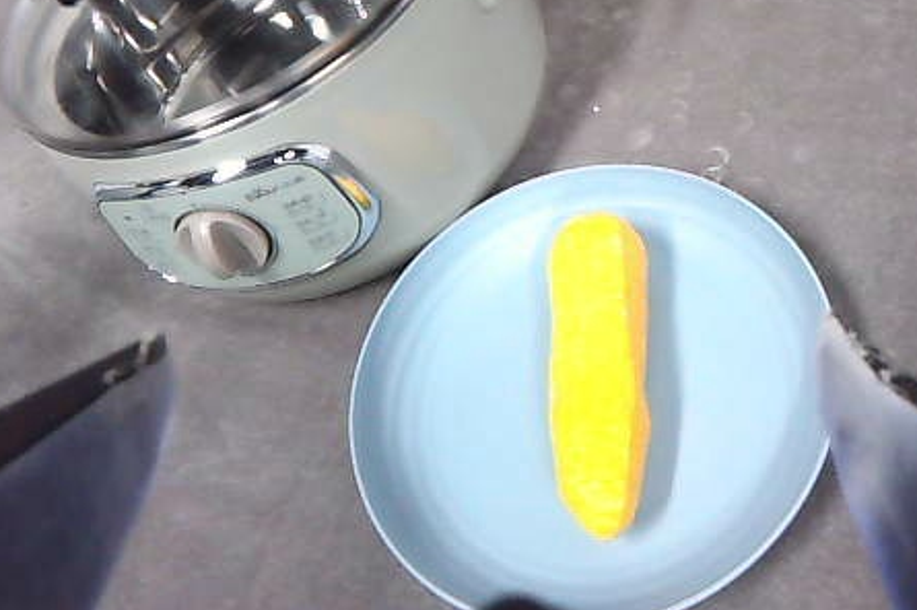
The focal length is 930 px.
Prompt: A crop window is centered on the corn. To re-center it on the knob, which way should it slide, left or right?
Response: left

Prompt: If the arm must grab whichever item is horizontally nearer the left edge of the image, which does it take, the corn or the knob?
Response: the knob

